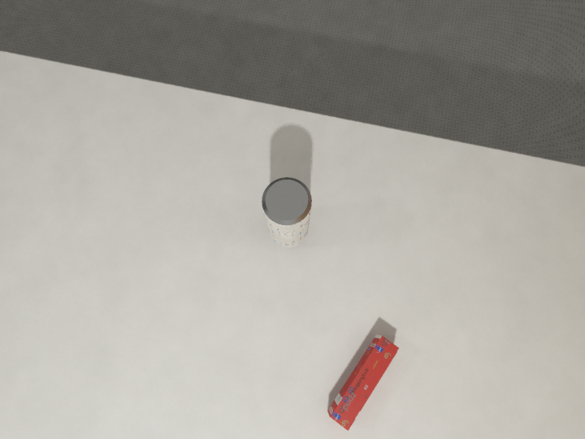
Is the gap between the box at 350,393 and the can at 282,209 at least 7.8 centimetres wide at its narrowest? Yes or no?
Yes.
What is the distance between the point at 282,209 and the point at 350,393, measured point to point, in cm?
23.1
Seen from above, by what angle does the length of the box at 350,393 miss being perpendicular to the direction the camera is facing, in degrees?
54
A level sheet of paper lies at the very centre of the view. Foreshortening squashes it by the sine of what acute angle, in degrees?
75
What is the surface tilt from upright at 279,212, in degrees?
90
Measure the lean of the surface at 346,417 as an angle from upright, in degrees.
90
